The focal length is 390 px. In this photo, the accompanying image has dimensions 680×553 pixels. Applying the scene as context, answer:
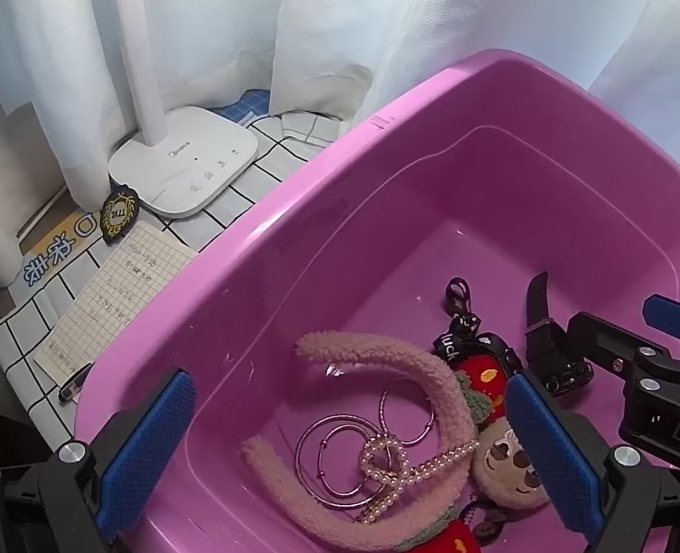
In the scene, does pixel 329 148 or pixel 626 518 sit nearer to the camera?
pixel 626 518

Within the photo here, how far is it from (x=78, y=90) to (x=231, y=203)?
0.188 m

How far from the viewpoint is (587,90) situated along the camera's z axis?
0.769 feet

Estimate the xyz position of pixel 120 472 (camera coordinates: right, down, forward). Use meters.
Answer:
(-0.048, 0.043, 0.069)

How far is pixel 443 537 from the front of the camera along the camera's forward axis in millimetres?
217

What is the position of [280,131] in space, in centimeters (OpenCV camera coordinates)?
(-6.9, -16.5, 42.5)

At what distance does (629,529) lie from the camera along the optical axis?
4.6cm

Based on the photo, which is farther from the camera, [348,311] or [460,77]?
[348,311]

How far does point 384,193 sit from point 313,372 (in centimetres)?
15.2

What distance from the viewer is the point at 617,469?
0.060 m

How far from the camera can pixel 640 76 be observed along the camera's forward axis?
191 mm

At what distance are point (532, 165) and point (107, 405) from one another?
0.326 meters

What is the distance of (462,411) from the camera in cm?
25.8

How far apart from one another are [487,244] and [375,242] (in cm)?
17.2

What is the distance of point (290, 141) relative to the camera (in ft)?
1.371

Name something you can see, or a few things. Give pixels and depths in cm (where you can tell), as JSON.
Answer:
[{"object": "pen", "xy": [74, 383]}, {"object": "paper note", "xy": [115, 302], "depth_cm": 30.9}, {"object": "fuzzy pink headband", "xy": [415, 365], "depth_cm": 25.8}, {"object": "small badge", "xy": [120, 213], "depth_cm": 34.5}, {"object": "checkered cloth", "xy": [32, 333], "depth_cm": 28.2}, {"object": "pearl string", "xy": [415, 474]}]

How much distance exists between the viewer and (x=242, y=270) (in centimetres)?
13.6

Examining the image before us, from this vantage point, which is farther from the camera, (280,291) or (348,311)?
(348,311)
